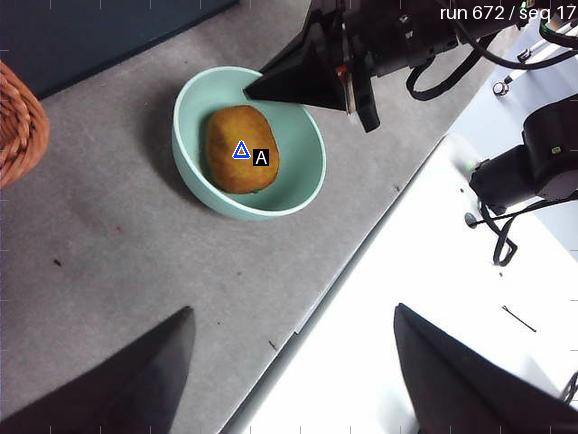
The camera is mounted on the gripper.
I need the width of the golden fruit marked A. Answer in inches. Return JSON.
{"estimate_in": 2.1}
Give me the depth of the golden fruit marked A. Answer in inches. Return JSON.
{"estimate_in": 11.8}
